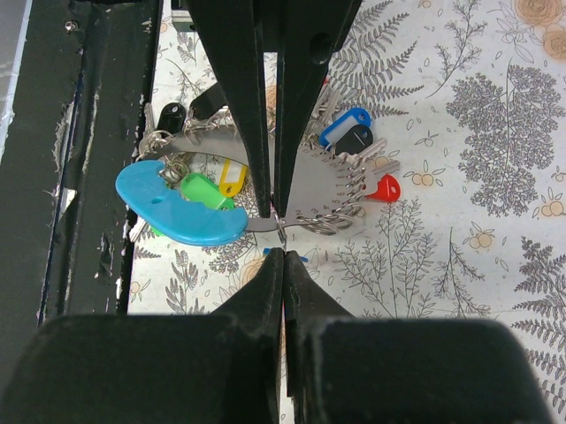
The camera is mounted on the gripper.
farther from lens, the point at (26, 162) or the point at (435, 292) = point at (26, 162)
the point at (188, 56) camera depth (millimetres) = 307
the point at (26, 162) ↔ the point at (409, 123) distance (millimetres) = 322
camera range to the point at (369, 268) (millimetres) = 256
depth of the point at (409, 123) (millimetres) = 278
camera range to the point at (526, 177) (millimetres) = 262
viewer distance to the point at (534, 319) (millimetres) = 240
